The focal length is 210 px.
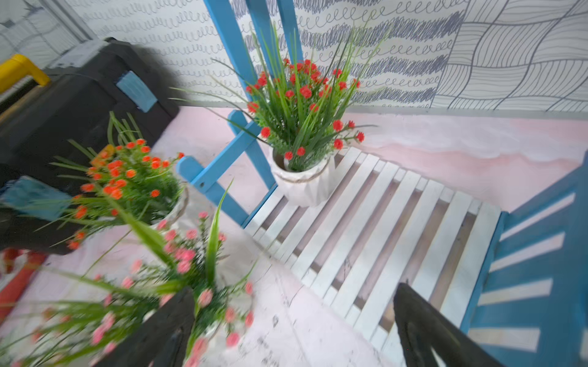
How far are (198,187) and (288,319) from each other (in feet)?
0.624

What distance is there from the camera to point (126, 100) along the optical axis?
431 mm

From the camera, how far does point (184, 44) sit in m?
0.459

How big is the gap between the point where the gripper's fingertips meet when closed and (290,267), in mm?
193

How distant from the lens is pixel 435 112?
38.1 cm

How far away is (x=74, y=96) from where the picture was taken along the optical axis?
36.4 centimetres

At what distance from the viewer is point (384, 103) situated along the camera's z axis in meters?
0.421

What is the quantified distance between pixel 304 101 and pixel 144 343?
0.199m

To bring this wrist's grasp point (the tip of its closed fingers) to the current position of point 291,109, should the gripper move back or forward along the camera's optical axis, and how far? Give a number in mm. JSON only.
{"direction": "forward", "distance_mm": 123}

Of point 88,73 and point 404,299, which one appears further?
point 88,73

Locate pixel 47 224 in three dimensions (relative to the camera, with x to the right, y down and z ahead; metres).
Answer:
(-0.417, 0.072, 0.351)

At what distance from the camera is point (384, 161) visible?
337 millimetres

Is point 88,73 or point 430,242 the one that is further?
point 88,73

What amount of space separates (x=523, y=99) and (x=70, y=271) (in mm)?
839

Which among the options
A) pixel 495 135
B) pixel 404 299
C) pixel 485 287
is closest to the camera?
pixel 404 299

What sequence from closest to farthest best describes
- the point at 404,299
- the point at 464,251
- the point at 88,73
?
1. the point at 404,299
2. the point at 464,251
3. the point at 88,73

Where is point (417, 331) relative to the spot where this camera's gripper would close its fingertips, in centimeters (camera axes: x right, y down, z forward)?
(4.8, 0.3, -1.7)

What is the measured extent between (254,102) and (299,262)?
0.648 ft

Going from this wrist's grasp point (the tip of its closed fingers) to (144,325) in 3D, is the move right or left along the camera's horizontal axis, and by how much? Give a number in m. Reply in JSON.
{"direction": "left", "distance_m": 0.051}

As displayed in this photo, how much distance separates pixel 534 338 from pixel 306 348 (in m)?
0.199

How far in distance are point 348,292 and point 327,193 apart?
0.398 ft

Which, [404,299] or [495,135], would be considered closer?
[404,299]

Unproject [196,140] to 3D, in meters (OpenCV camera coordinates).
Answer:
(-0.223, -0.087, 0.487)

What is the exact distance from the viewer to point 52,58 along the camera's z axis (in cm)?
47.6

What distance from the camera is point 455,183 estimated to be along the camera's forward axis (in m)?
0.299

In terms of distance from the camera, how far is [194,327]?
16.3 centimetres

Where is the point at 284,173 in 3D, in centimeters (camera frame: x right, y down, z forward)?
(-0.8, -0.8, 25.8)
